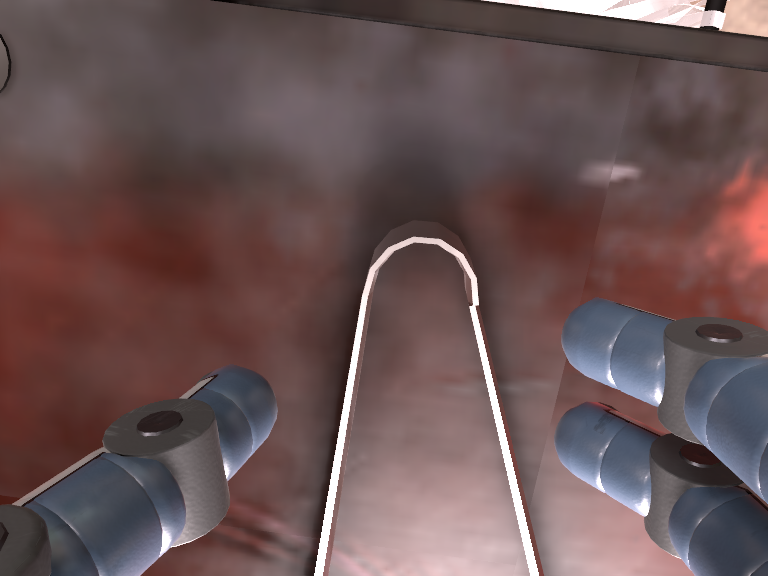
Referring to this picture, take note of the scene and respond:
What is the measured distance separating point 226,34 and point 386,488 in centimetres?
12.2

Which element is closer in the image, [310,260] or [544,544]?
[310,260]

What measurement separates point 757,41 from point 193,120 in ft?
0.41

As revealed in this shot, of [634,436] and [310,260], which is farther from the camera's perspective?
[310,260]

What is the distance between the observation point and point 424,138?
0.14 meters

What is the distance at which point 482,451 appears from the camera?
163 mm

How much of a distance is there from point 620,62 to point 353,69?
0.189 feet

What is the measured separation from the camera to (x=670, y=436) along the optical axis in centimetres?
11.1

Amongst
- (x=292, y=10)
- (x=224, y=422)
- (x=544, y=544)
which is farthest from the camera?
(x=544, y=544)

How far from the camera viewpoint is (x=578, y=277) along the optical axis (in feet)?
0.48

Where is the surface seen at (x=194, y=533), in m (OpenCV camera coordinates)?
(-0.032, 0.041, 0.102)

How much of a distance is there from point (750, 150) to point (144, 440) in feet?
0.45

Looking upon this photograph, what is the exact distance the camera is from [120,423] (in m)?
0.10

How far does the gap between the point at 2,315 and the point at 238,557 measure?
0.09 meters

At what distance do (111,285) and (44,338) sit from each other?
0.03m

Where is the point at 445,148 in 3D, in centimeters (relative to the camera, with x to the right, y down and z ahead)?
(1.4, -3.2, 13.8)

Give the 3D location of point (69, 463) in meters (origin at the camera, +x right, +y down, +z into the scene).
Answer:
(-0.089, 0.050, 0.171)

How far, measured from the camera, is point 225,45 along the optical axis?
0.13 m

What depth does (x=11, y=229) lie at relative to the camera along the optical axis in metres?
0.15

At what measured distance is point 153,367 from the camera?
0.16 metres

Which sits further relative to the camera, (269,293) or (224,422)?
(269,293)

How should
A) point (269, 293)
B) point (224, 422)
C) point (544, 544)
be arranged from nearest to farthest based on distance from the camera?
point (224, 422) → point (269, 293) → point (544, 544)

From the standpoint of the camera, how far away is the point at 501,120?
0.443ft
